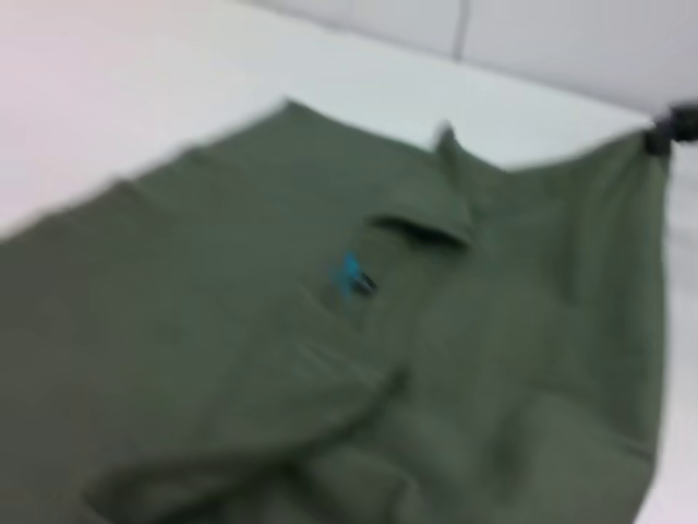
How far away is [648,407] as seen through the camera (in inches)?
14.54

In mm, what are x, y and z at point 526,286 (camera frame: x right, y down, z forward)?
(127, 14, 460)

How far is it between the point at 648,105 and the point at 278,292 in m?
0.627

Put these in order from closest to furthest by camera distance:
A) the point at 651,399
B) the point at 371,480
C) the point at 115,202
the point at 371,480, the point at 651,399, the point at 115,202

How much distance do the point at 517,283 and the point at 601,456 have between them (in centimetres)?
15.2

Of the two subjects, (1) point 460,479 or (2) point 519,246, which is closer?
(1) point 460,479

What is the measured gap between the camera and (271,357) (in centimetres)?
36.4

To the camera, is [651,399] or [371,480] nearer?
[371,480]

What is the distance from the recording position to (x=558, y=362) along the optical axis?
0.396 metres

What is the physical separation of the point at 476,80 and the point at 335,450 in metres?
0.674

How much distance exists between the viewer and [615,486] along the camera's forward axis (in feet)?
1.057

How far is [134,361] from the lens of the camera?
0.352 m

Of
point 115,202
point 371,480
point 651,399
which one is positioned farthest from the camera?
point 115,202

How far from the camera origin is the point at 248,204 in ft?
1.679

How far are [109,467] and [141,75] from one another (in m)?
0.539

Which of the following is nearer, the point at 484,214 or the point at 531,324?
the point at 531,324

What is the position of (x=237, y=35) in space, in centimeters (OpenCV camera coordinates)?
(-14.1, -31.2, 90.5)

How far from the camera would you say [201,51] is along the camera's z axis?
2.711ft

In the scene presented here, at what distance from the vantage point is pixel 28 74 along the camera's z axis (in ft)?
2.259

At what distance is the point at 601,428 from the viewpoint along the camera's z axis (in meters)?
0.352

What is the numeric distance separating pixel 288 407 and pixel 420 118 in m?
0.477

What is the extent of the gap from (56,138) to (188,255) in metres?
0.221

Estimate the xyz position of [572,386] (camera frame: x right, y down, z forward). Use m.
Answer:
(0.131, 0.069, 0.379)
